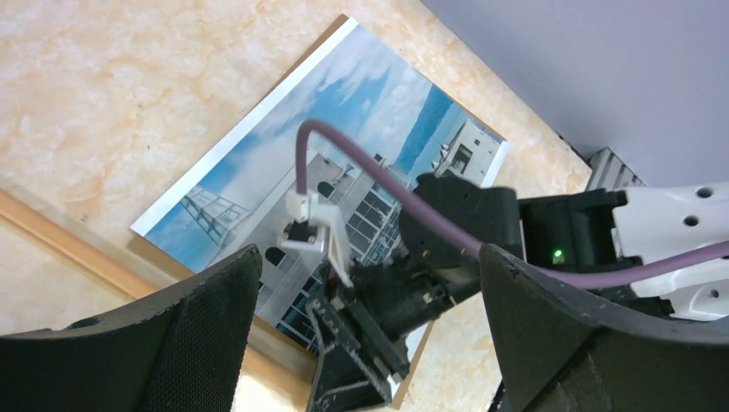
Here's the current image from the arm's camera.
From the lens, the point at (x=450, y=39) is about 0.597 m away.
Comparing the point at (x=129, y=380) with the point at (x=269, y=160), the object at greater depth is the point at (x=269, y=160).
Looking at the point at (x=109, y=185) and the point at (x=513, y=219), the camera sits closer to the point at (x=513, y=219).
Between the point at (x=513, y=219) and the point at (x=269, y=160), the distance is 0.285 m.
